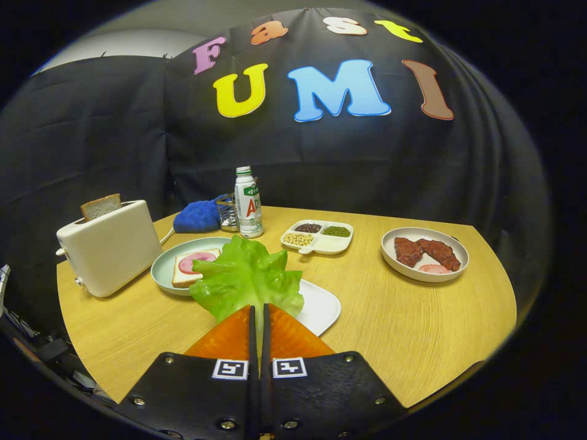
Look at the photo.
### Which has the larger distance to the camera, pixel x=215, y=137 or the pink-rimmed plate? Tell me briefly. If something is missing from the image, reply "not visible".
not visible

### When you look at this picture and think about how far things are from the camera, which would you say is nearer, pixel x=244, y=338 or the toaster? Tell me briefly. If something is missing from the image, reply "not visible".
Pixel x=244, y=338, I think.

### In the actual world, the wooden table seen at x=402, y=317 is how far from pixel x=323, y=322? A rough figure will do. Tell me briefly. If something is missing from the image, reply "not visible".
It comes to 5 inches.

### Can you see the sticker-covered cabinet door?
no

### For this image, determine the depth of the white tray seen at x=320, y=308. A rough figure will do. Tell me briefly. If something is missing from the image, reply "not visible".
Somewhere near 10 inches.

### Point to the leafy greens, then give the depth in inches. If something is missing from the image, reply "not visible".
x=244, y=275, 7 inches

